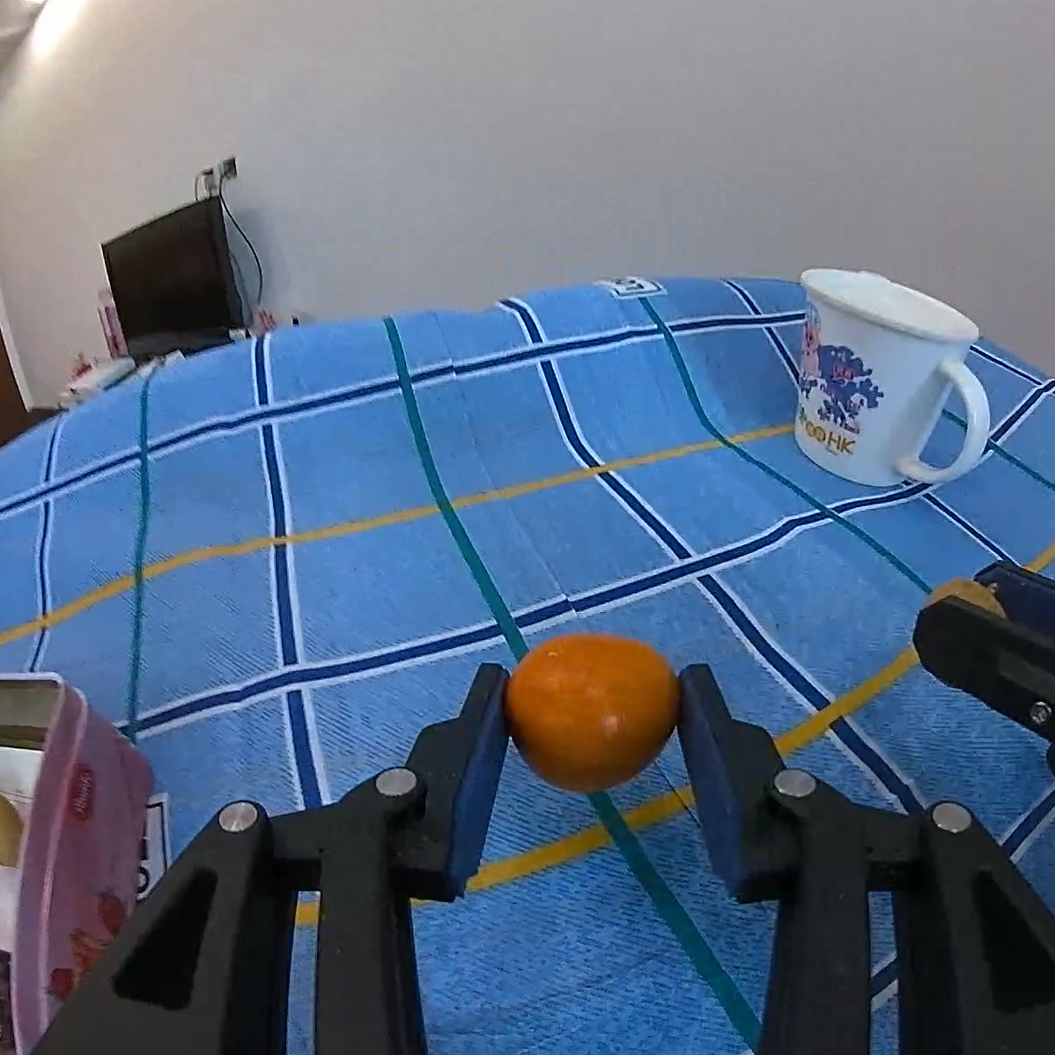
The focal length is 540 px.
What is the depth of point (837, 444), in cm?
25.7
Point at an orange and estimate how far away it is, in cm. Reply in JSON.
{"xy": [591, 702], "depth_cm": 9.9}
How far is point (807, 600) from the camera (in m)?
0.19
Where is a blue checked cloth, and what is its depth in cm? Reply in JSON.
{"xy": [307, 615], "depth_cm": 18.0}
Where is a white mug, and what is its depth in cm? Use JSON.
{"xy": [884, 348], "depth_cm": 20.9}
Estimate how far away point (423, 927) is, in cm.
10.5
